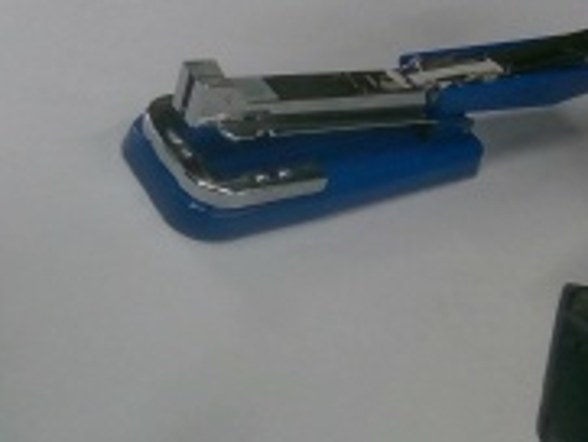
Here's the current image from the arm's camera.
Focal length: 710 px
Which of the two, the blue stapler at column 310, row 147 or the point at column 345, row 47, is further from the camera?
Answer: Out of the blue stapler at column 310, row 147 and the point at column 345, row 47, the one further from the camera is the point at column 345, row 47.
Quick sanity check: the point at column 128, row 186 more than 4 inches out from the camera? (Y/N)
Answer: Y
The point at column 89, row 264 is it farther from camera than the point at column 475, row 79? (Y/N)
Answer: N
Identify the one closer to the camera: the point at column 485, row 8 or the point at column 508, row 112.
Answer: Depth-wise, of the point at column 485, row 8 and the point at column 508, row 112, the nearer is the point at column 508, row 112.
Estimate how far from the lens the point at column 303, row 284 is.
Answer: The point at column 303, row 284 sits 8.5 inches from the camera.
